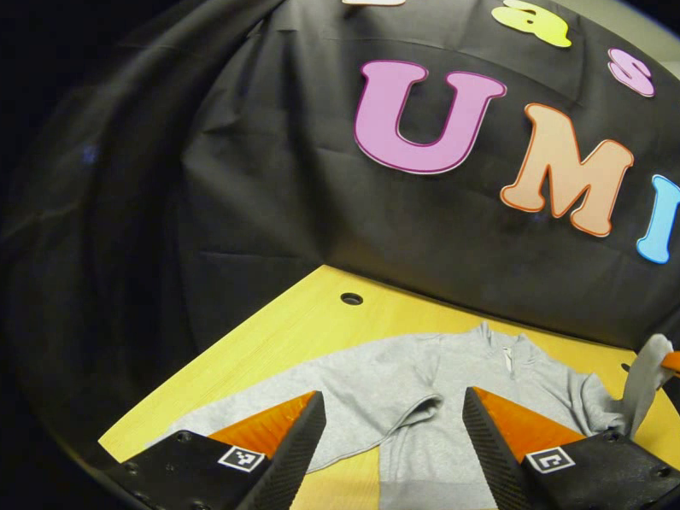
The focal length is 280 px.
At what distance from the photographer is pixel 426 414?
0.281 m

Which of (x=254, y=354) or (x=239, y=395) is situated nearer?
(x=239, y=395)

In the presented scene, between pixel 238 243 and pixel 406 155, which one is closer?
pixel 406 155

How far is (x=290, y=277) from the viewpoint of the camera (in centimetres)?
75.6

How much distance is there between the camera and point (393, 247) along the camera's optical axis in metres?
0.667

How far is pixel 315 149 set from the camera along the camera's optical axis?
2.062 feet

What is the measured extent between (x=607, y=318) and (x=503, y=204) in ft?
1.618

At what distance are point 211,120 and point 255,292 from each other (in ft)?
1.818

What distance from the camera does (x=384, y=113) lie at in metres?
0.554

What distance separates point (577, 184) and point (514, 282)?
1.055ft

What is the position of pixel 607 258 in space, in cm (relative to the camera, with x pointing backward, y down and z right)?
(-43.7, -1.0, 65.5)

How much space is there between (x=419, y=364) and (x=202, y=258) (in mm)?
637

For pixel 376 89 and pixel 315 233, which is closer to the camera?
pixel 376 89

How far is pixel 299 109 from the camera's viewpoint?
0.595m

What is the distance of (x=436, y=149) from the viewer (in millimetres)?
538

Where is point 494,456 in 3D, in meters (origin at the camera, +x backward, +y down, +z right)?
(-0.063, 0.086, 0.053)

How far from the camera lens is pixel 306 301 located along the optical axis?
56.0 cm

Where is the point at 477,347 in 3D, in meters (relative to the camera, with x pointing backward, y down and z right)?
(-0.463, 0.208, 0.269)

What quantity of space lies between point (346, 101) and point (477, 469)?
2.709ft

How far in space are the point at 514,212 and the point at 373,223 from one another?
33.8 cm

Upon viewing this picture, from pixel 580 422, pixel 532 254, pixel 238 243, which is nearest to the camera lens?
pixel 580 422

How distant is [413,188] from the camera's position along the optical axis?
59.3cm

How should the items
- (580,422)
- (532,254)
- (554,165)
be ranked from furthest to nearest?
1. (532,254)
2. (554,165)
3. (580,422)
